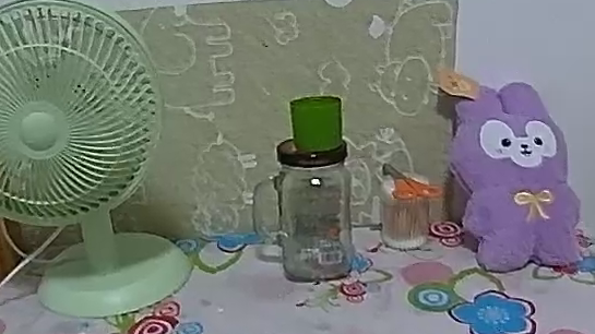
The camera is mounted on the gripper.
Which side of the image should the purple plush rabbit move toward to become horizontally centred?
A. right B. left
Answer: B.
Does the purple plush rabbit come in wider than 300 mm?
A. No B. Yes
Answer: A.
